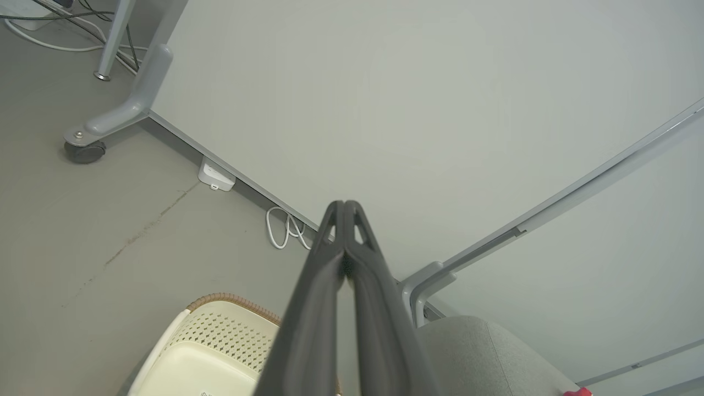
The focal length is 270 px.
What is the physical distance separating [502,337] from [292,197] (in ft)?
2.051

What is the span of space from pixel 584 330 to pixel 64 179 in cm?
172.2

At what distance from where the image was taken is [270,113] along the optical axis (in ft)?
2.114

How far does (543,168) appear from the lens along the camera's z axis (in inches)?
27.13

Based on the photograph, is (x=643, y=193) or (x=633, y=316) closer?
(x=643, y=193)

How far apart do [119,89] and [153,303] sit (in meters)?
0.622

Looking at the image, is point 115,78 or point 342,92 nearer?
point 342,92

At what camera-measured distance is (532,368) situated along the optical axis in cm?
55.2

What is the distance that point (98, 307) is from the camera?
416 millimetres

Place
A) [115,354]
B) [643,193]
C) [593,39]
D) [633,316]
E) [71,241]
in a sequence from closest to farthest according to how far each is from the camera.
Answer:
[115,354] < [71,241] < [593,39] < [643,193] < [633,316]

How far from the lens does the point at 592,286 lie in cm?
90.9

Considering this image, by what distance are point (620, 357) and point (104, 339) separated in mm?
1868

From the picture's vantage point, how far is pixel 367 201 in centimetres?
76.5

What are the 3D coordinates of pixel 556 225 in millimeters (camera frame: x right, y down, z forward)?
(615, 108, 783)

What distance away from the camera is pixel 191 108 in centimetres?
64.6

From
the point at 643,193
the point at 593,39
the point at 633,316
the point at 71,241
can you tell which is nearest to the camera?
the point at 71,241

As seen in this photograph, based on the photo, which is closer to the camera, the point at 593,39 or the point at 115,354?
the point at 115,354

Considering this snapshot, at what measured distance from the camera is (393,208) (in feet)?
2.557

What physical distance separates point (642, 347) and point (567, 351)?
1.121ft

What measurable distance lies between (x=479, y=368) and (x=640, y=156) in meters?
0.669

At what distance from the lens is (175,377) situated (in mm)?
421

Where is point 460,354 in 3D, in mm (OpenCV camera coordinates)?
(234, 356, 563)

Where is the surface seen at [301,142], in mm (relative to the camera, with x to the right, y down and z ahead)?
(-126, -119, 680)
